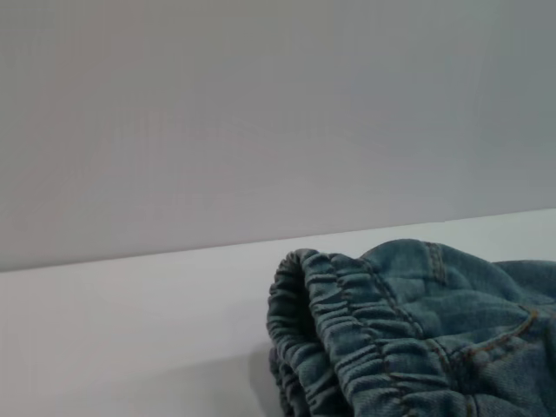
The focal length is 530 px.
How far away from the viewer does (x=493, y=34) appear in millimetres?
483

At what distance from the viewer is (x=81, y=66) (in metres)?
0.390

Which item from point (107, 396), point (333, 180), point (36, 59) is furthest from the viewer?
point (333, 180)

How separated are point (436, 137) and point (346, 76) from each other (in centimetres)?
11.7

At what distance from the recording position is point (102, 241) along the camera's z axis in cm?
45.0

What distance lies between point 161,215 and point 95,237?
5.7cm

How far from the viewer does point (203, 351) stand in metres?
0.344

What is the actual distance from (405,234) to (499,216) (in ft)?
0.394

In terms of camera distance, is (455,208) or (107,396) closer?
(107,396)

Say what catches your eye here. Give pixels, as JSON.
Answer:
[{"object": "gathered waist", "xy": [347, 330]}]

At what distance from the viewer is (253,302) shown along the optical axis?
0.400 m

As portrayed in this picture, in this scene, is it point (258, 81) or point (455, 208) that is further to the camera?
point (455, 208)

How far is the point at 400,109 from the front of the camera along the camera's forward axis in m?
0.485

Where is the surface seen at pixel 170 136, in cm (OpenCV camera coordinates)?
(-8.3, -6.1, 43.1)

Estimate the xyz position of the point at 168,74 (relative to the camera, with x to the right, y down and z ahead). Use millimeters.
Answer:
(-81, -106, 411)

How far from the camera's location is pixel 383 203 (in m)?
0.521

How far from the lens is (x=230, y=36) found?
1.359ft

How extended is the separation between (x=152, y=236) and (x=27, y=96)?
148 millimetres
